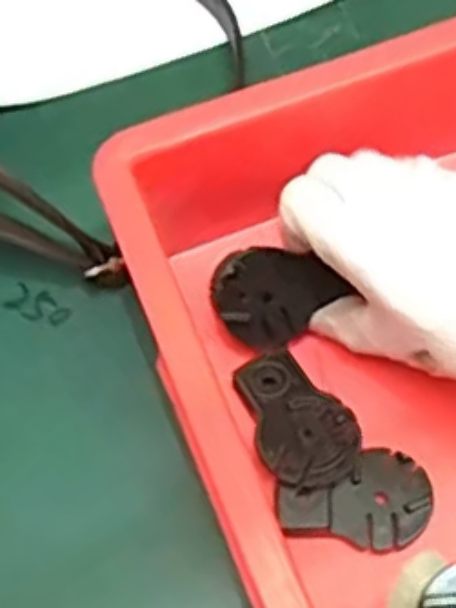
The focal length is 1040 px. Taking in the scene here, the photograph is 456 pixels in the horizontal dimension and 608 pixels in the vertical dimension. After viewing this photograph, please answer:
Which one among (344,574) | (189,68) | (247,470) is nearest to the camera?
(247,470)

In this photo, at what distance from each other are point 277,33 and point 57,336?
0.192 metres

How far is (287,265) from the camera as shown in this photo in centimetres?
43.6

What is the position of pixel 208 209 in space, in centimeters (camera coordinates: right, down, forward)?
(-0.9, -4.2, 46.6)

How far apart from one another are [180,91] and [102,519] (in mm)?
217

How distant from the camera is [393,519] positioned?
411 millimetres

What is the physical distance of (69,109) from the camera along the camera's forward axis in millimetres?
516

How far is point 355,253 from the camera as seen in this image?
15.18 inches

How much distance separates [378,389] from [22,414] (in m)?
0.153

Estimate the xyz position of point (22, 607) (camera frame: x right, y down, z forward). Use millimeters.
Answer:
(-81, 121, 416)

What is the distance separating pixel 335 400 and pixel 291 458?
33 mm

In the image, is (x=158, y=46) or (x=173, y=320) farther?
(x=158, y=46)

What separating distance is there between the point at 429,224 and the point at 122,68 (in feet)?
0.655

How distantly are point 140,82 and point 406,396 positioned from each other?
207 mm

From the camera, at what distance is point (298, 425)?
1.381ft

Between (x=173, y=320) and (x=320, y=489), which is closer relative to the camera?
(x=173, y=320)

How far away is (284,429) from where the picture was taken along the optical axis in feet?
1.375

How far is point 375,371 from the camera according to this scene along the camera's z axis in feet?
1.454

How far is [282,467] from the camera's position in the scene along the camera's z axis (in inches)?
16.18

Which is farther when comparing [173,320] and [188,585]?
[188,585]

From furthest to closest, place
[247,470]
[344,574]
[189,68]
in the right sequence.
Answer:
[189,68], [344,574], [247,470]

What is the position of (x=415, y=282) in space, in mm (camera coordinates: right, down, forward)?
(70, -8, 383)

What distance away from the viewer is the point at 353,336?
425 millimetres
